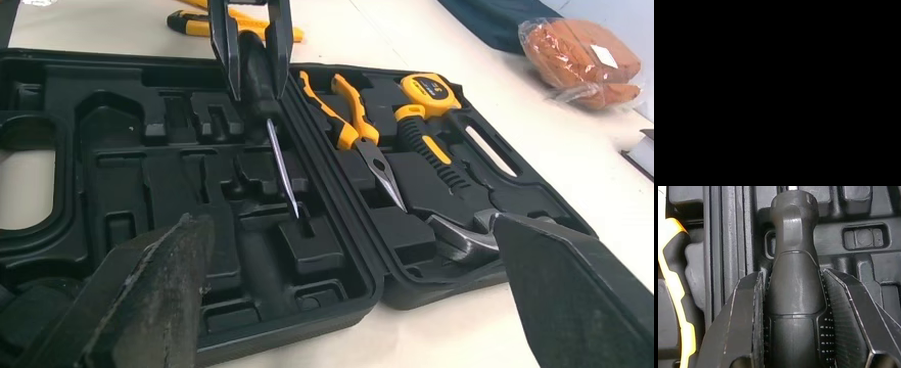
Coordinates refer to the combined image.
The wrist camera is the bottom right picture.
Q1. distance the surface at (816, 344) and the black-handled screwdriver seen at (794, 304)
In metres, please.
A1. 0.014 m

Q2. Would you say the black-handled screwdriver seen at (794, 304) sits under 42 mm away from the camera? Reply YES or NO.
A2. NO

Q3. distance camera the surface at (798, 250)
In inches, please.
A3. 3.4 in

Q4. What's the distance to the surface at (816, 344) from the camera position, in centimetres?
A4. 7.5 cm

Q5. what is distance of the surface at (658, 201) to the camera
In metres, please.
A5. 0.127 m

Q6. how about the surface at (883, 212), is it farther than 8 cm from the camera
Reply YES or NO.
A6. YES

